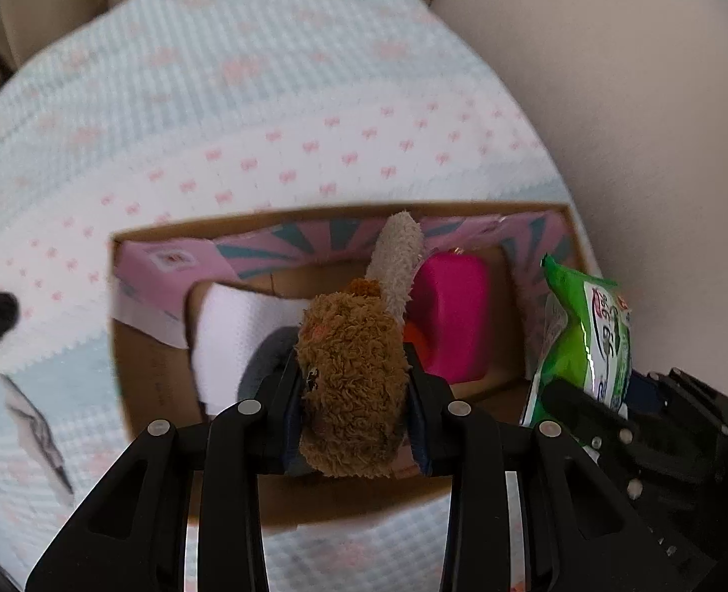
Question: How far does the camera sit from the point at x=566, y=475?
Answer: approx. 5.3 cm

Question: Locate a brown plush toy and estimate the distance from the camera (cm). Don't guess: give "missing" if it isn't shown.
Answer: x=353, y=367, 8.9 cm

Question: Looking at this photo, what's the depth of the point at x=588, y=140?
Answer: approx. 35.6 cm

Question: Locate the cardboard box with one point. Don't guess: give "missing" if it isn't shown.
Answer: x=155, y=367

